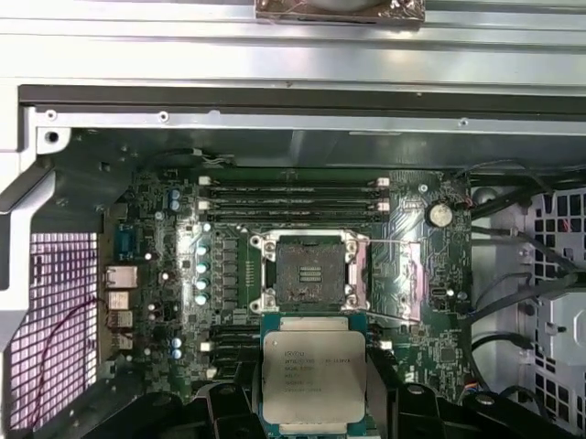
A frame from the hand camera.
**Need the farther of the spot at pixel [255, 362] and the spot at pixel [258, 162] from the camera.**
the spot at pixel [258, 162]

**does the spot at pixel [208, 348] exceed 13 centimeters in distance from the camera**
yes

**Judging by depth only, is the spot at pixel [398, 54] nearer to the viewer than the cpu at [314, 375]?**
no

